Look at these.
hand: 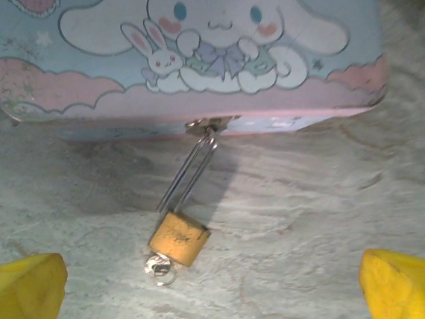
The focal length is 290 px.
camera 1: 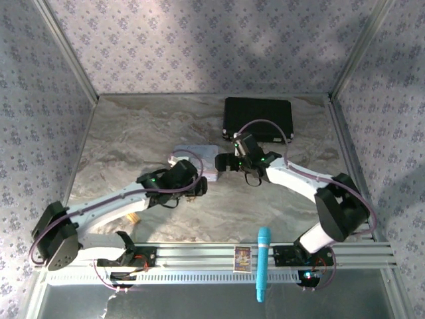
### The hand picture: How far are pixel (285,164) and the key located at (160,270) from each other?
~112 mm

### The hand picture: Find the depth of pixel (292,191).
About 212 mm from the camera.

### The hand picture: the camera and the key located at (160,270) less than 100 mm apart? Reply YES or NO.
NO

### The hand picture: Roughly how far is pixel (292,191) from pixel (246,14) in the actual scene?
approx 127 mm

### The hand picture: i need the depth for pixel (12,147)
Approximately 166 mm.

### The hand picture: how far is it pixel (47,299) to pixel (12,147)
~118 mm

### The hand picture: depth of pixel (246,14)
Close to 131 mm.

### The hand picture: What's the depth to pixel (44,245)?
The depth is 166 mm.

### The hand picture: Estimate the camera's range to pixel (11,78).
I'd estimate 102 mm.

